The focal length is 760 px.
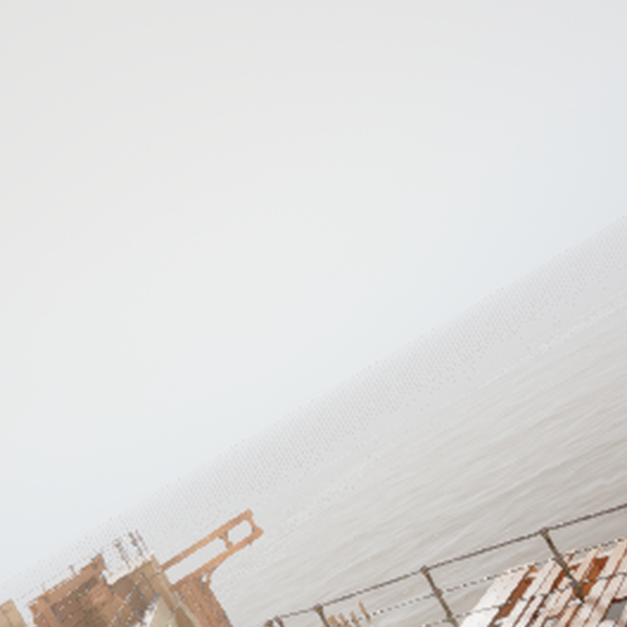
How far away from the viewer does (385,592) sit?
137 feet

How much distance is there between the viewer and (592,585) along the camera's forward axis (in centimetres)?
881

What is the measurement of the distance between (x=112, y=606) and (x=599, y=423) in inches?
1329

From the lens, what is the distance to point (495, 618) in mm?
9260

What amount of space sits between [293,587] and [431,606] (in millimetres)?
23375

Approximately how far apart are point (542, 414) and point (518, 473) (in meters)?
14.7

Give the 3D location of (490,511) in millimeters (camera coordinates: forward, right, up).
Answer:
(43937, 10673, -11795)

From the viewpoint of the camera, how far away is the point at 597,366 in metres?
66.9

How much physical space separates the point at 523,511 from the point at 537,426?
19.4 m

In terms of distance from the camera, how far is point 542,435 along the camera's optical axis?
54.1 meters

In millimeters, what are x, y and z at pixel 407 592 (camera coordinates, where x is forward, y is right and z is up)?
(39489, 5146, -14512)

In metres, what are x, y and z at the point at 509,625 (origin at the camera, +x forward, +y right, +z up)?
(8.74, 2.35, -3.70)

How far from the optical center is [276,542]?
8162 cm

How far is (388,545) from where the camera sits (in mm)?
51551

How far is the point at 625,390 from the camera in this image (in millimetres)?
51557

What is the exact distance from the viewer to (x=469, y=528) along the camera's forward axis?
143 feet
